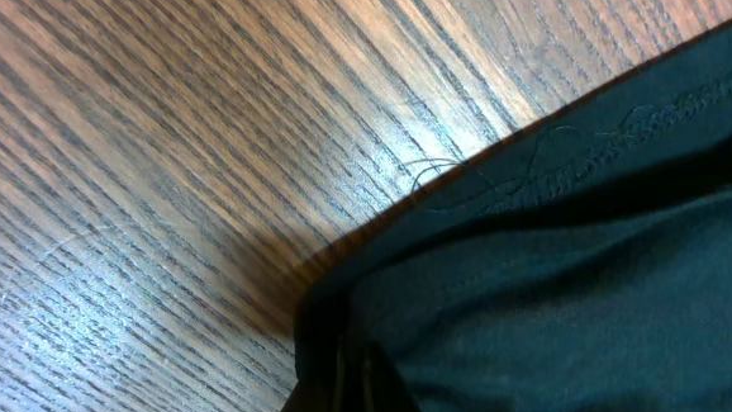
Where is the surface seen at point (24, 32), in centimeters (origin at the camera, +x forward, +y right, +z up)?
(7.8, -6.6, 3.4)

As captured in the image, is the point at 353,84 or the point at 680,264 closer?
the point at 353,84

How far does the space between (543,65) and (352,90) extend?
4.7 centimetres

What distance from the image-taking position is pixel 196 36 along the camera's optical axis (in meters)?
0.084

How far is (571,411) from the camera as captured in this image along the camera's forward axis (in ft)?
0.408

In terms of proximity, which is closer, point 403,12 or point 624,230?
point 403,12

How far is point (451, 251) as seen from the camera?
0.105 meters

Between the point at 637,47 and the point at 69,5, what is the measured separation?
12.9 cm

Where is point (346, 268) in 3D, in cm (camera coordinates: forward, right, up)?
(10.0, -0.5, -1.5)

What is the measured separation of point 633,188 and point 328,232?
0.083m

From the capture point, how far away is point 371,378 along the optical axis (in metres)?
0.072

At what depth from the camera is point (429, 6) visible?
0.303 ft

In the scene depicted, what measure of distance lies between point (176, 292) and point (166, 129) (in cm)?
3.7

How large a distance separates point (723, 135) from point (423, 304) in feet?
0.306

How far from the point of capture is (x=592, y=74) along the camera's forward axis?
104 mm

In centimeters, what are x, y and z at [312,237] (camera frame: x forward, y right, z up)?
(9.7, -1.3, -0.8)

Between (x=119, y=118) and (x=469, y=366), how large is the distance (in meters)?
0.104

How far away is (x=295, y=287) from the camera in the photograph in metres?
0.099

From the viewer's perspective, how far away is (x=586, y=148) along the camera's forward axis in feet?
0.349

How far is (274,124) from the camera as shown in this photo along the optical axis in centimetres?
9.1

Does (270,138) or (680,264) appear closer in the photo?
(270,138)
